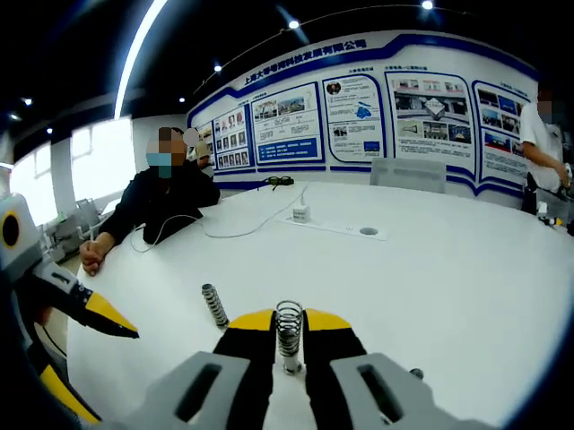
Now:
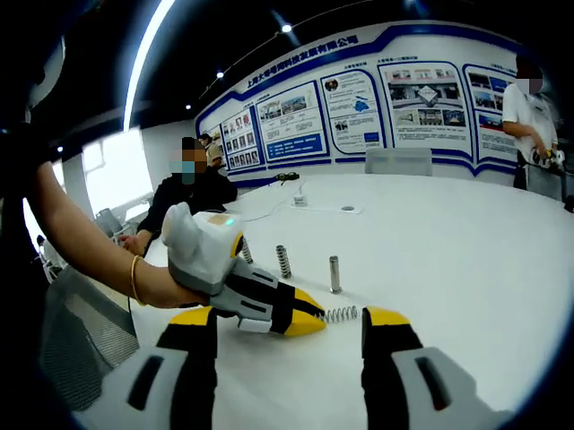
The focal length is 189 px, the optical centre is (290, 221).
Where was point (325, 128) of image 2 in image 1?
[322, 133]
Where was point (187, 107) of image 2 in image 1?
[181, 100]
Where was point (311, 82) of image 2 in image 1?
[312, 84]
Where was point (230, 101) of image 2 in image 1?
[224, 97]
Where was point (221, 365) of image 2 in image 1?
out of view
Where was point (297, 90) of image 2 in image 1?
[296, 91]
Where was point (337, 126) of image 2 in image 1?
[336, 132]
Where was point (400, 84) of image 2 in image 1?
[407, 94]
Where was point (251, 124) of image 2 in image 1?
[244, 122]
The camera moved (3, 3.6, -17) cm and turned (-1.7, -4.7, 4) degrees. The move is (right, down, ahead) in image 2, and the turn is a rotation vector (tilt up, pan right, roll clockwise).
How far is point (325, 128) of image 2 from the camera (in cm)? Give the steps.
In image 1: (322, 133)
Lens distortion: too large to triangulate
Depth by eye ≈ 219.5 cm
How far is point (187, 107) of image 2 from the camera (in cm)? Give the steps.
In image 1: (181, 100)
Lens distortion: too large to triangulate
Depth by eye ≈ 327.9 cm
